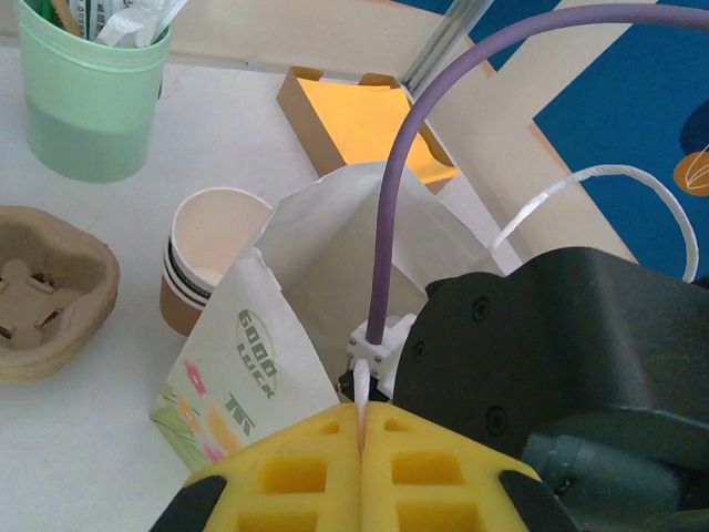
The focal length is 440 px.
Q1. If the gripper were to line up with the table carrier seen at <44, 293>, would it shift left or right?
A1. left

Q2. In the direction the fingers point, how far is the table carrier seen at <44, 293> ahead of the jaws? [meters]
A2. ~0.21 m

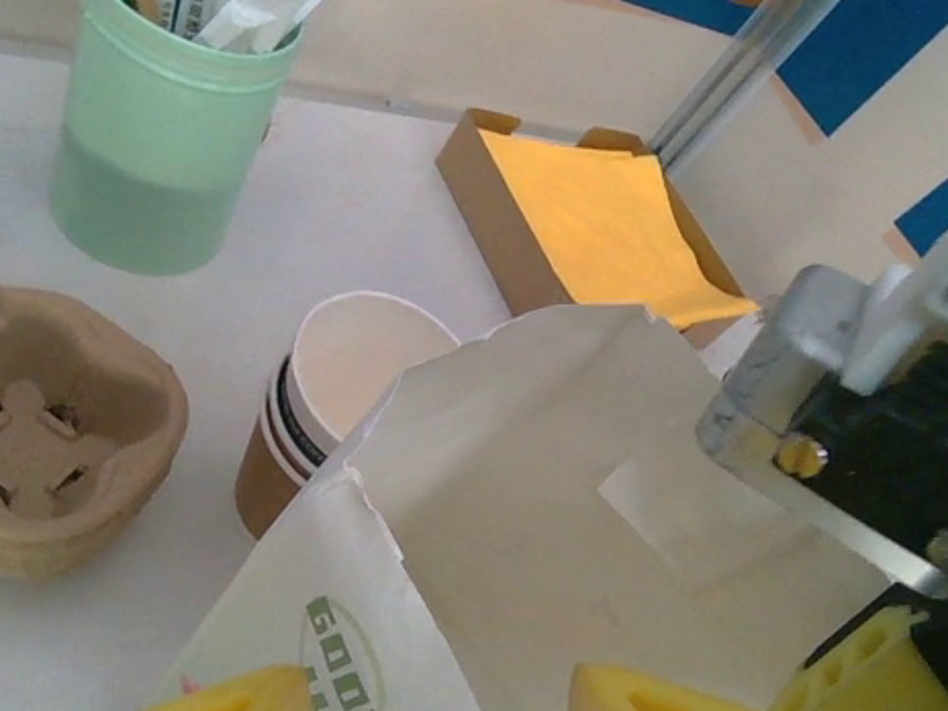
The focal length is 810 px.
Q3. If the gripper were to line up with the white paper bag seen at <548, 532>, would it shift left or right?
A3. right

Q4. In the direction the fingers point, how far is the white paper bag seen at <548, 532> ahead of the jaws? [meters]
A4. ~0.15 m

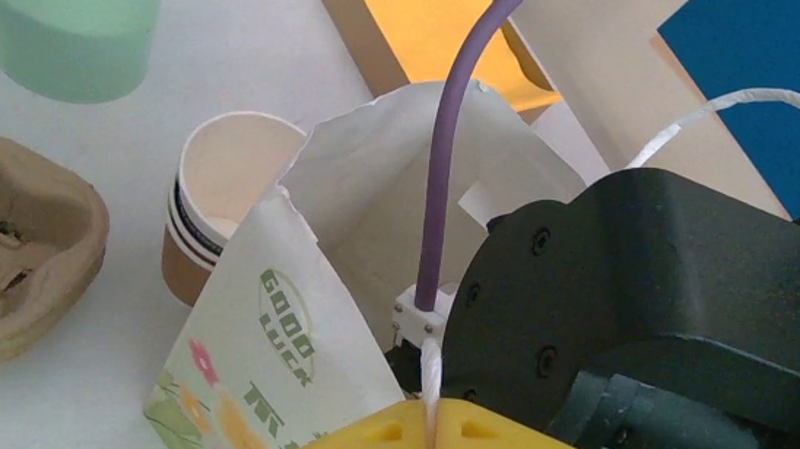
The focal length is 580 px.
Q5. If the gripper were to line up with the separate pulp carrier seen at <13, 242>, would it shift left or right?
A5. left

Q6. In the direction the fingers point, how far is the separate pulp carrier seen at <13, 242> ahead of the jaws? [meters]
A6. ~0.21 m

